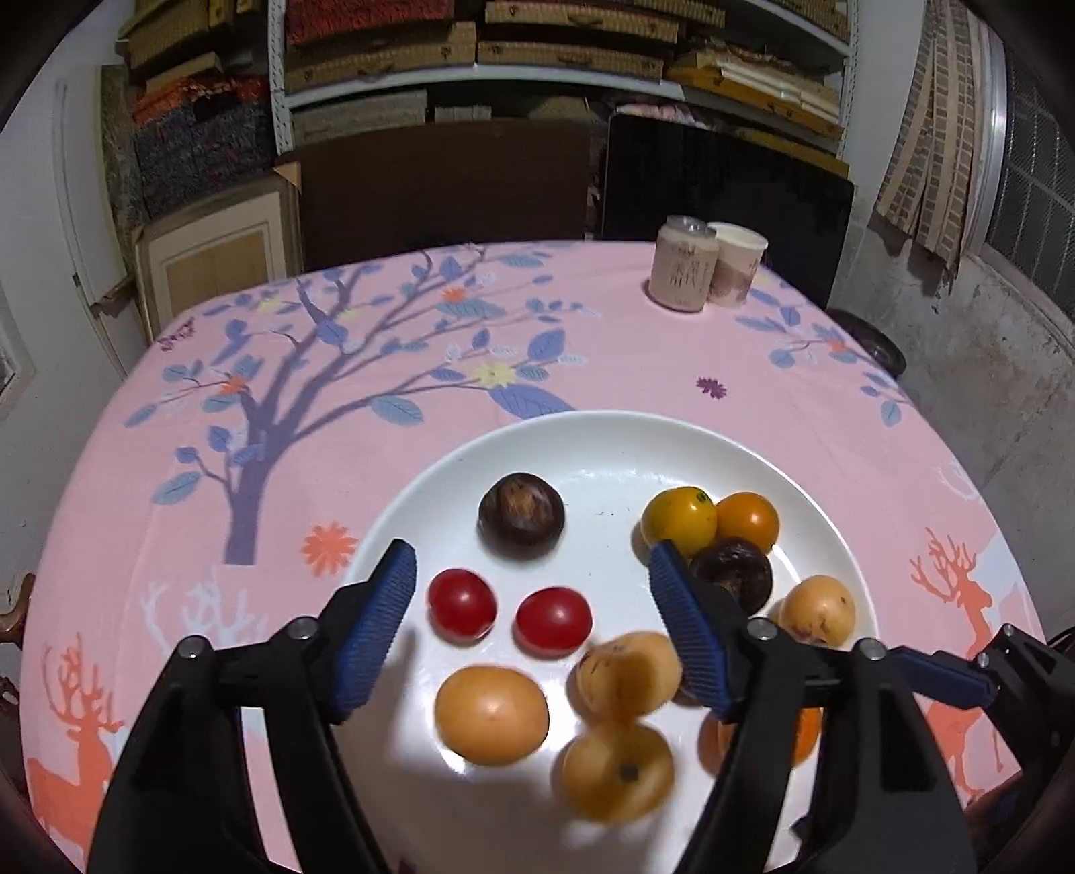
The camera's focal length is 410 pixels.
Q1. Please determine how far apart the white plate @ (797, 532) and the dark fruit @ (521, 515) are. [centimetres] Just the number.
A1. 15.5

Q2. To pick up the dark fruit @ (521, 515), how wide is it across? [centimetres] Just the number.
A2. 4.1

